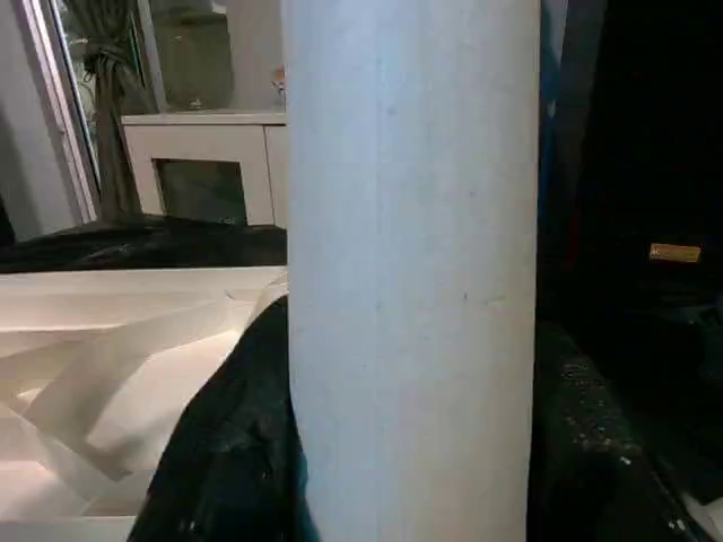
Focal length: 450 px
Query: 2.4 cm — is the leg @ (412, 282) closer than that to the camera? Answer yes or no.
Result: no
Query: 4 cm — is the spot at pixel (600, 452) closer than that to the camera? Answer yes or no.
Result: no
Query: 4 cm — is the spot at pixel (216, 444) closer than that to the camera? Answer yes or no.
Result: no
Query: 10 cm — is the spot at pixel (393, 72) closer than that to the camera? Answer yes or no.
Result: yes
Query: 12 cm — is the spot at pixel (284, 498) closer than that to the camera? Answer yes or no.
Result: yes
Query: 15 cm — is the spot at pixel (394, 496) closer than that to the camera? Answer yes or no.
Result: yes
